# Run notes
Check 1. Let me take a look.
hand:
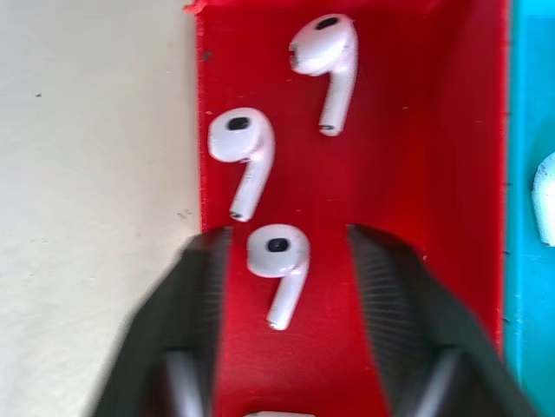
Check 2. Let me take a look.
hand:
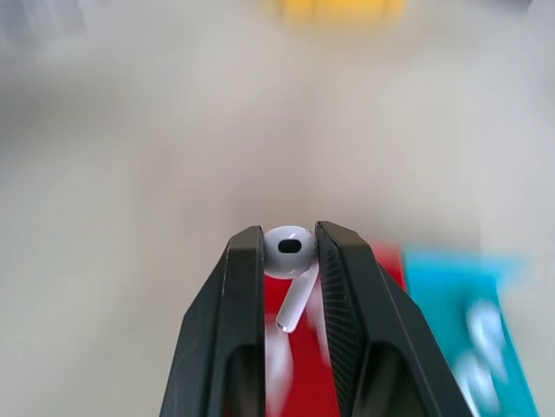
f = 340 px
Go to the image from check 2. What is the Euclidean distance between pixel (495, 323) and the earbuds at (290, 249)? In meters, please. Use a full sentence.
Pixel (495, 323) and the earbuds at (290, 249) are 0.161 m apart.

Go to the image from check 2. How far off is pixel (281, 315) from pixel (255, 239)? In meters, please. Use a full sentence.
Measured in 3D, the distance from pixel (255, 239) to pixel (281, 315) is 0.045 m.

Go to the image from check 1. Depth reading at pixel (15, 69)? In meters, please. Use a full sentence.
The camera depth at pixel (15, 69) is 0.111 m.

